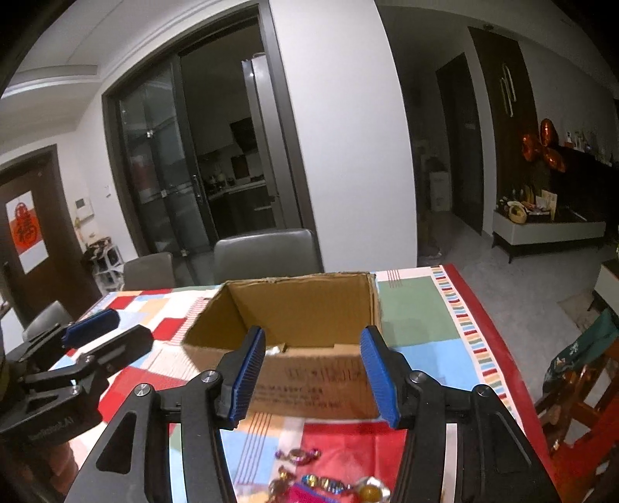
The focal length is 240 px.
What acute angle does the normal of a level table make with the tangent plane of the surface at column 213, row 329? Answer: 1°
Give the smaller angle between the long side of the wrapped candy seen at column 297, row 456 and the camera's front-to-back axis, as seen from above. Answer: 84°
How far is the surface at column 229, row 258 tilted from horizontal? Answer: 61°
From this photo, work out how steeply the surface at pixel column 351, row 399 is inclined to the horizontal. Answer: 89°
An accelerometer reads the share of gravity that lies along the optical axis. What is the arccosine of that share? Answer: 66°
